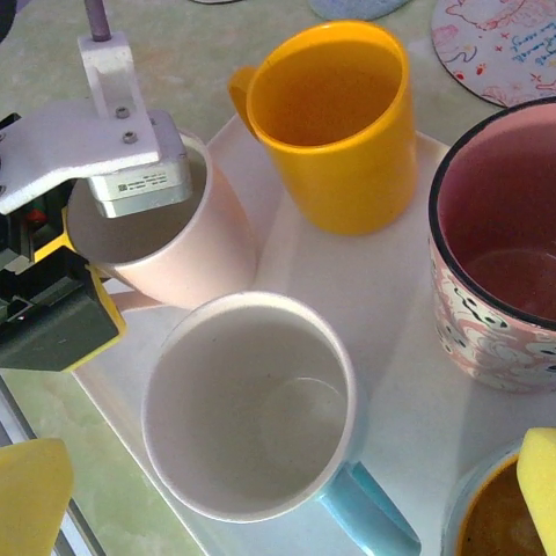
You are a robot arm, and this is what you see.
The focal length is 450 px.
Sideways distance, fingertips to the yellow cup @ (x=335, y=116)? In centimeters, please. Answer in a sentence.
Measured sideways from the fingers, the position of the yellow cup @ (x=335, y=116) is 3.0 cm to the right.

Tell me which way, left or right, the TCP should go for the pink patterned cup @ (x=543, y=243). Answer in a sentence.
Relative to the gripper, the pink patterned cup @ (x=543, y=243) is on the right.

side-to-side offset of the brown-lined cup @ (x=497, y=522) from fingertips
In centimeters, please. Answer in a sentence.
The TCP must translate sideways to align with the brown-lined cup @ (x=497, y=522), by 9.5 cm to the right.

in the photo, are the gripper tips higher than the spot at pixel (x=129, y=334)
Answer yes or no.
No.

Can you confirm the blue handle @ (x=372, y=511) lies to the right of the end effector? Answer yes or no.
Yes

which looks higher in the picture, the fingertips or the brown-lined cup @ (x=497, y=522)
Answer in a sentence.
The fingertips are higher in the picture.

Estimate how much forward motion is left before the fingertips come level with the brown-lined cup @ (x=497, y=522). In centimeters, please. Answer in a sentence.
Along where the gripper points, the separation between its tips and the brown-lined cup @ (x=497, y=522) is 7.0 cm.

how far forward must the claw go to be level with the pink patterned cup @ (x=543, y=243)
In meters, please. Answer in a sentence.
To be level with the pink patterned cup @ (x=543, y=243), the gripper must still advance 0.153 m.

